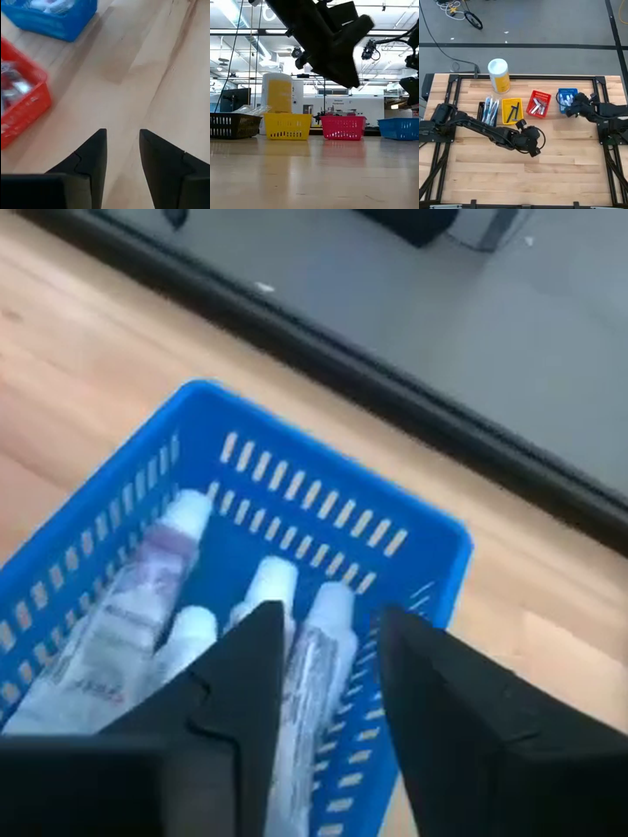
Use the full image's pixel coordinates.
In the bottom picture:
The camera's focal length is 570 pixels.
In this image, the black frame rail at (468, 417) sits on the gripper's right.
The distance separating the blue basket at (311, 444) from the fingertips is 10 centimetres.
